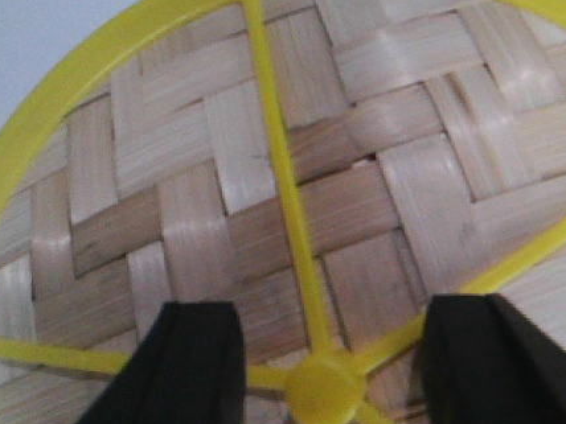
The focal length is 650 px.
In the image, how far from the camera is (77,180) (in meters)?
0.15

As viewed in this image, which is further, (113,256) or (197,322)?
(113,256)

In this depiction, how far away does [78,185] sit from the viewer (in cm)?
15.1

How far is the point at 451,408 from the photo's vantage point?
9.2 centimetres

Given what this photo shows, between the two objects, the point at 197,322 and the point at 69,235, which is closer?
the point at 197,322

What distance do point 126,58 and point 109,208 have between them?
0.04m

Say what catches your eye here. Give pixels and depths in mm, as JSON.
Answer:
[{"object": "flat woven-bamboo lid", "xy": [336, 202], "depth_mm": 130}]

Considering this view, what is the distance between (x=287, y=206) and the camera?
0.13m

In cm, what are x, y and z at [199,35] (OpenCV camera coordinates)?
(-2.0, -4.3, 15.5)

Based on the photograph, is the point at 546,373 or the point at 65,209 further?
the point at 65,209

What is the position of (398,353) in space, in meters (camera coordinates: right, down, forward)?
(0.021, 0.025, 0.118)

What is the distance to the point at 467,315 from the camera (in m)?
0.10

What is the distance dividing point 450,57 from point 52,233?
96mm

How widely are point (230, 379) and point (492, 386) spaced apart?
1.48 inches

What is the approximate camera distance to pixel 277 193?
13.4 centimetres

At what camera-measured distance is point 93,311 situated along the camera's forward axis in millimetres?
140

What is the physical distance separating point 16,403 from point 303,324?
0.07 meters

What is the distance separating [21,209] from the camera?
0.15m
